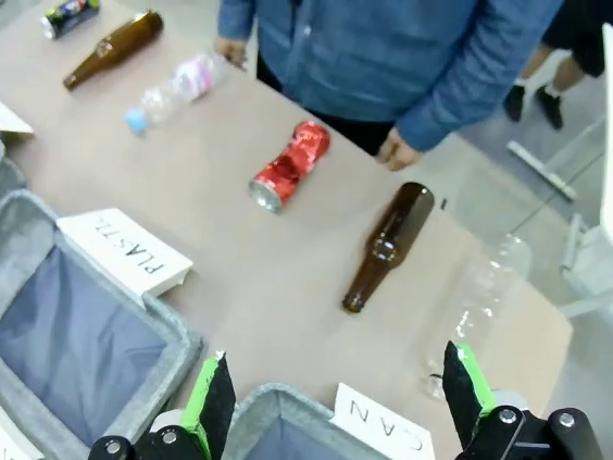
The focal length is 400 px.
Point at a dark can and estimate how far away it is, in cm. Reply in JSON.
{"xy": [70, 16], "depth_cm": 50.6}
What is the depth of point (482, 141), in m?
1.840
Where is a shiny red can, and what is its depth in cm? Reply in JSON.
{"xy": [290, 165], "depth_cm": 48.4}
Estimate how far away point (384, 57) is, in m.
0.505
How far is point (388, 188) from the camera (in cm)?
55.6
